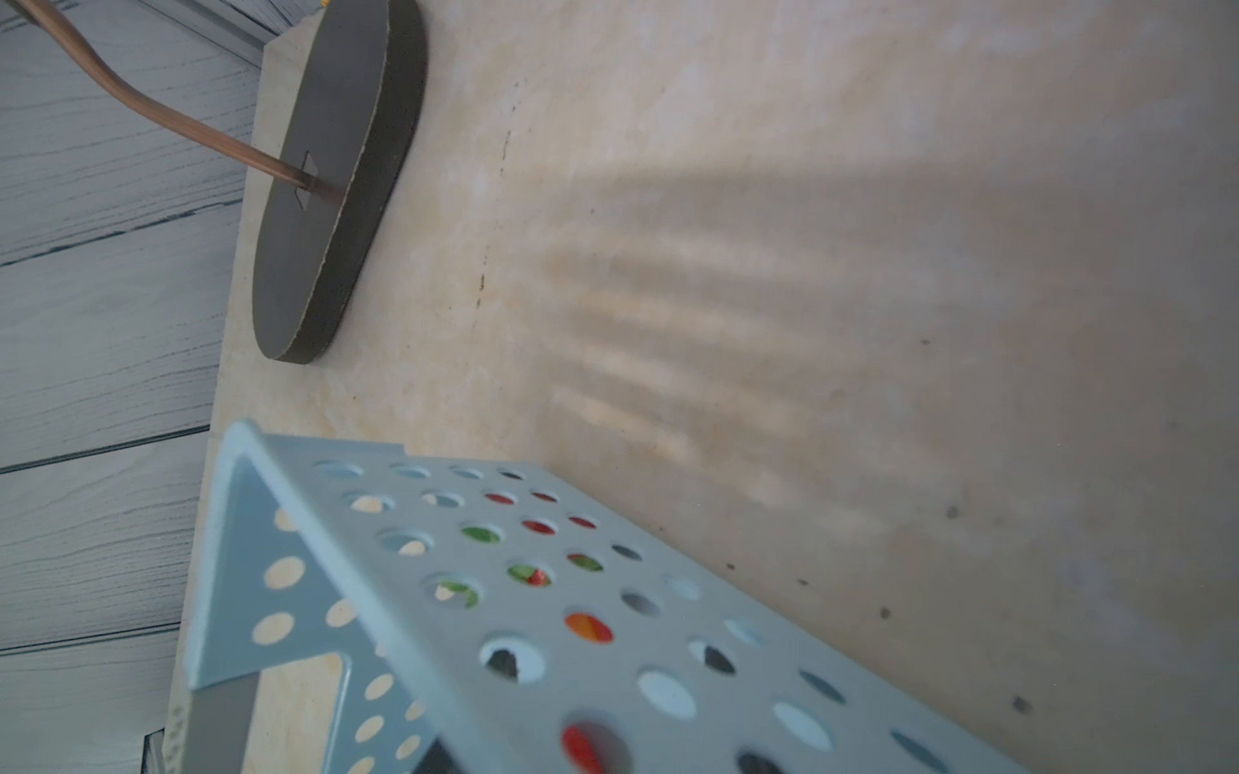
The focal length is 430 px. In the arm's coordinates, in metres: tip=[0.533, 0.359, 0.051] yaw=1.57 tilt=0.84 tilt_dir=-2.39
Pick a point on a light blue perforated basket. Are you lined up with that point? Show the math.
Light blue perforated basket: at (501, 651)
Going straight down, the gripper lands at: (678, 614)
Offset right in the picture ≈ 0.016 m (as if seen from straight overhead; perspective puts the point's pixel left of the landing spot)
Offset up in the picture ≈ 0.017 m (as if seen from straight overhead; perspective puts the point's pixel below the landing spot)
Picture right, in the arm's axes = (cos(yaw), sin(yaw)) = (cos(1.57), sin(1.57)) = (0.001, 1.000)
Picture up, in the arm's axes = (-sin(yaw), cos(yaw)) = (-1.000, 0.001)
Move = offset right · picture right + offset up · picture up = 0.016 · (0.001, 1.000) + 0.017 · (-1.000, 0.001) = (-0.017, 0.016) m
Target = tip + move = (0.533, 0.359) + (-0.017, 0.016) = (0.516, 0.375) m
Length of the move = √((-0.017)² + 0.016²) = 0.023 m
Lined up (within 0.02 m)? 0.023 ≥ 0.02, so no
